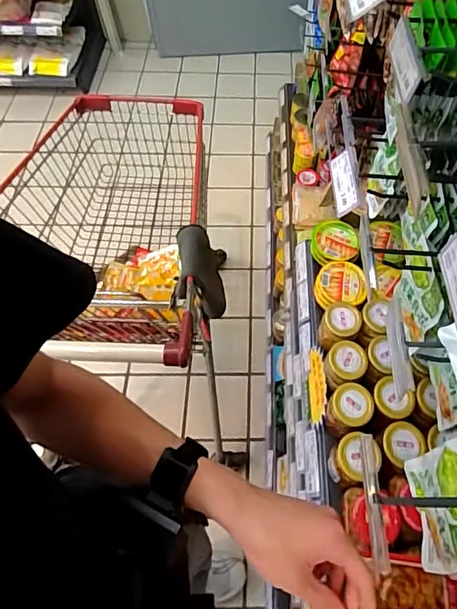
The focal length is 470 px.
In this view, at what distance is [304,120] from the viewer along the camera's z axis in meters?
1.53

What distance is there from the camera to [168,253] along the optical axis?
4.154 ft

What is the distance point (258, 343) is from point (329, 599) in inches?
49.80

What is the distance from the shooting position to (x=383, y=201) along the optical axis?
76.1 cm

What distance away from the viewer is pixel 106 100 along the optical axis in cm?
119.9

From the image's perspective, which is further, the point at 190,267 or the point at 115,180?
the point at 115,180

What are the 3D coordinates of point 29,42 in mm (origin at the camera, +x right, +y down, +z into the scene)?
(-941, -1245, 2132)

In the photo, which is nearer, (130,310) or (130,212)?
(130,310)

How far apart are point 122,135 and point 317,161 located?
24.03 inches

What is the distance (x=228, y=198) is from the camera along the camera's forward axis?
6.564ft

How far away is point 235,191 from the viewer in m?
2.01

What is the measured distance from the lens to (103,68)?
2401 mm

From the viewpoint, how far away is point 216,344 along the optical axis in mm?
1753

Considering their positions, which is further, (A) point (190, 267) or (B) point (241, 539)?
(A) point (190, 267)

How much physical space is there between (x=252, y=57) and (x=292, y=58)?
0.22m

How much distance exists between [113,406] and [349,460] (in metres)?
0.39

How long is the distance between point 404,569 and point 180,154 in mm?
1126

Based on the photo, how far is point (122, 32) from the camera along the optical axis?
91.47 inches

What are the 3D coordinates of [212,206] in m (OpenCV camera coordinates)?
(-0.063, -0.430, 1.980)

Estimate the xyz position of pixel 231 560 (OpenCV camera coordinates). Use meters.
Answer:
(0.021, 0.656, 1.429)

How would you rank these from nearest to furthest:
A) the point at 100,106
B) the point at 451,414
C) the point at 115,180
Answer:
the point at 451,414 < the point at 100,106 < the point at 115,180

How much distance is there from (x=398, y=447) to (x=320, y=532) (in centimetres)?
32.1

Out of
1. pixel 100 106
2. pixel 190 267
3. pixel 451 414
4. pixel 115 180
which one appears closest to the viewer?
pixel 451 414
